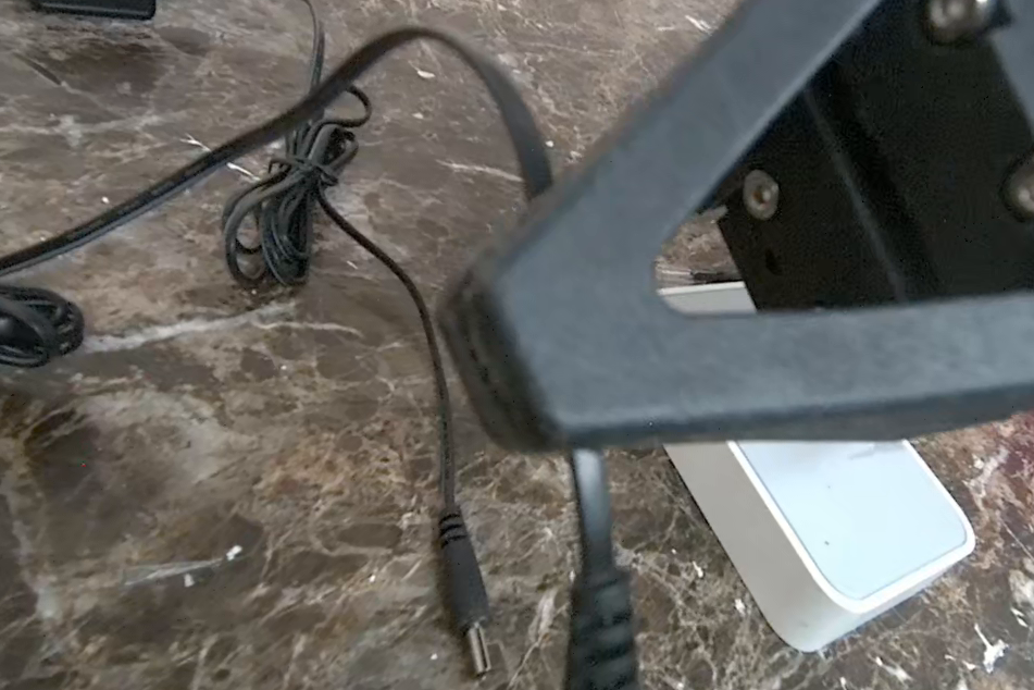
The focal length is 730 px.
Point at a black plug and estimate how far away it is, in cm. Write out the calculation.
Pixel: (466, 595)
Endpoints: (443, 512), (486, 671)
Size in pixels = √((486 − 443)² + (671 − 512)²) = 165 px
Actual size ≈ 3.3 cm
Distance from the camera = focal length × actual size / size in pixels = 730 × 3.3 / 165 = 14.6 cm
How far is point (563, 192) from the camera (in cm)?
6.4
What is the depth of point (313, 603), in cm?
14.8
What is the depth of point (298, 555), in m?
0.153
